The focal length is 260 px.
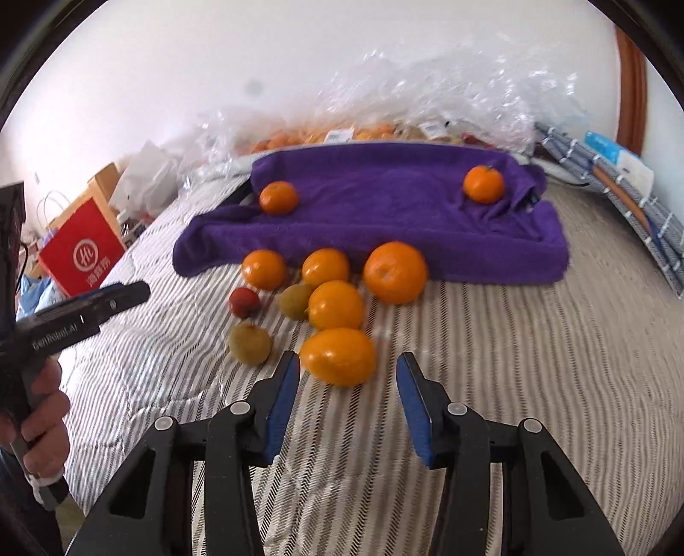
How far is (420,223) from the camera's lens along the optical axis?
0.740 ft

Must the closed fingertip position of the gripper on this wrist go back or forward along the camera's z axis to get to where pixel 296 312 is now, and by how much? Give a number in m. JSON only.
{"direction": "forward", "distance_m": 0.040}

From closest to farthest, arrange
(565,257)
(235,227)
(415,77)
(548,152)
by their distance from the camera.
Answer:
1. (565,257)
2. (235,227)
3. (548,152)
4. (415,77)

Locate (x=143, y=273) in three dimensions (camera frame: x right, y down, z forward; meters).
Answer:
(-0.261, -0.023, 0.264)

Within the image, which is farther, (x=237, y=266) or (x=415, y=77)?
(x=415, y=77)

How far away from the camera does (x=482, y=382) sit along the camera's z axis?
129 mm

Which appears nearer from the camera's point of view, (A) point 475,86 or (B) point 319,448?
(B) point 319,448

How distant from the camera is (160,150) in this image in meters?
0.435

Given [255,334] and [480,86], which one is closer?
[255,334]

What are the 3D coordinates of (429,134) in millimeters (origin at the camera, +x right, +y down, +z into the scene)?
(123, -233, 330)

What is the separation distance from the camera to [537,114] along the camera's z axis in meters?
0.226

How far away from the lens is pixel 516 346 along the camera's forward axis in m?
0.139

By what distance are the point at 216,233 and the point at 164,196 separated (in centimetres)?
45.1

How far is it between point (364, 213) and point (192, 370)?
0.205 metres

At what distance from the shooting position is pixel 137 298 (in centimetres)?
15.2

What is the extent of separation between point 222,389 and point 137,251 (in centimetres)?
31.7

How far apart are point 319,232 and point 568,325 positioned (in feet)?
0.648

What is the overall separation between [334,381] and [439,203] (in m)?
0.199

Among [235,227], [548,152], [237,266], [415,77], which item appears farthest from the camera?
[415,77]

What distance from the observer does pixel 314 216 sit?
0.259m

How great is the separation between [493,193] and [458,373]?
18.3 cm

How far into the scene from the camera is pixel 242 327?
0.155 metres

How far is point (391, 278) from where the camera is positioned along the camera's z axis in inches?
6.25

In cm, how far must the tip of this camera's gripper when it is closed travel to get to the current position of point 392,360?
3.4

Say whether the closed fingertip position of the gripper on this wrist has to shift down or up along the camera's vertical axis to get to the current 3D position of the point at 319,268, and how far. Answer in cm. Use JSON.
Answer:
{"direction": "up", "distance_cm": 5.1}

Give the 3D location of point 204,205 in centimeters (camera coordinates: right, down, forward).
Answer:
(-22.4, -13.3, 35.4)

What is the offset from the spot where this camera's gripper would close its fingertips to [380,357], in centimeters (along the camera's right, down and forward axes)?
(1.9, 0.3, 2.4)
